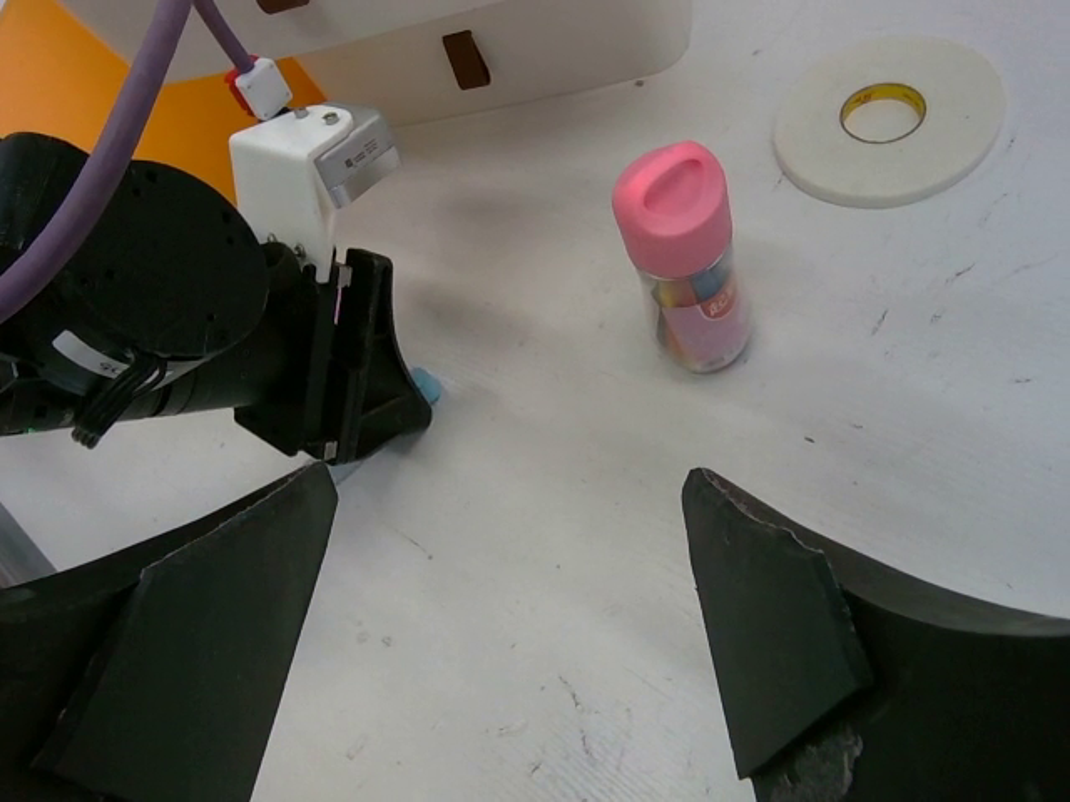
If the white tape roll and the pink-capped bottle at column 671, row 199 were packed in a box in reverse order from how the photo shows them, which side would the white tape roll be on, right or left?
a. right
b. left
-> b
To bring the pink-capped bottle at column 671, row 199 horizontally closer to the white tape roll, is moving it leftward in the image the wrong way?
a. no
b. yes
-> b
